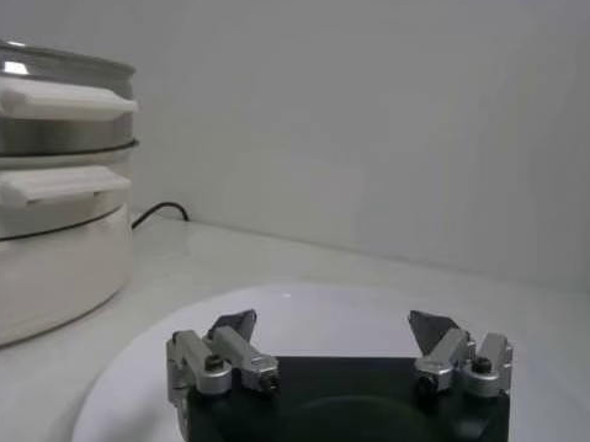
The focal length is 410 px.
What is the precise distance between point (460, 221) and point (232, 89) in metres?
0.375

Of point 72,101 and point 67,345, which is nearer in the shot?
point 72,101

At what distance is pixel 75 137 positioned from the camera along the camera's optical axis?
1.025ft

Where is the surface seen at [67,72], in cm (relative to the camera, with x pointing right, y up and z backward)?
(-16.4, 10.7, -30.2)

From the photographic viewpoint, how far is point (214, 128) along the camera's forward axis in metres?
0.625

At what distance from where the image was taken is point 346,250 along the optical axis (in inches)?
23.46

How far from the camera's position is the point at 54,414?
0.257m

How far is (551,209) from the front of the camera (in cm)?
49.9

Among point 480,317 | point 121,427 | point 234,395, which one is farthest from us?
point 480,317

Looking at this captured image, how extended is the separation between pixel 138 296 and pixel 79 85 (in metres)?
0.203

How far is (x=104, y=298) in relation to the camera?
380mm

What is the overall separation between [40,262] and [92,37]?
50.1 centimetres

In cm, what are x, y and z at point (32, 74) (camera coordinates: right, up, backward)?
(-17.5, 9.8, -28.1)

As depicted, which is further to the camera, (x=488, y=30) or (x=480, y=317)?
(x=488, y=30)

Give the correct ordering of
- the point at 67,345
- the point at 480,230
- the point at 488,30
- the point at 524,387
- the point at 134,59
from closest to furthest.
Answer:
the point at 524,387 → the point at 67,345 → the point at 488,30 → the point at 480,230 → the point at 134,59

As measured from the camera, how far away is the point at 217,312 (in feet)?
1.140

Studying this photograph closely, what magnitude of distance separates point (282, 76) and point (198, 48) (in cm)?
14.2

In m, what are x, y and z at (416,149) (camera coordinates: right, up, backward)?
(0.162, 0.094, -0.533)

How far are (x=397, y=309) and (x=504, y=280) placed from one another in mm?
228

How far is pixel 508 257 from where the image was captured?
53.1 centimetres

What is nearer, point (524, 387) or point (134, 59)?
point (524, 387)

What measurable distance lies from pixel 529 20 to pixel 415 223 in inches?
10.83

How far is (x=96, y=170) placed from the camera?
325mm
